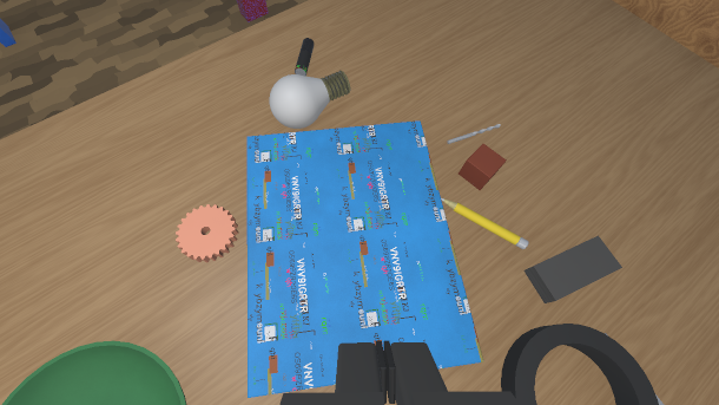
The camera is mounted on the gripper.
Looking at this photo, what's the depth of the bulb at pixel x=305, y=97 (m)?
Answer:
Close to 0.320 m.
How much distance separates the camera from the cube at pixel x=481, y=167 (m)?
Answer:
I'd say 0.319 m.
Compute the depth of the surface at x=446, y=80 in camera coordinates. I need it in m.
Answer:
The camera is 0.399 m from the surface at x=446, y=80.
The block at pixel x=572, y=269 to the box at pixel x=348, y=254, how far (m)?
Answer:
That's roughly 0.195 m.
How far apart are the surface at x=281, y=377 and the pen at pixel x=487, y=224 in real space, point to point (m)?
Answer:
Straight line: 0.220 m.
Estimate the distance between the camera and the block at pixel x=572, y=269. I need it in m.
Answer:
Looks like 0.293 m.
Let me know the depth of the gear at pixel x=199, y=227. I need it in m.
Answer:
Around 0.299 m.
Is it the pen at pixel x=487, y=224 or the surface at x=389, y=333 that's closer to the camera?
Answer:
The surface at x=389, y=333, it seems.
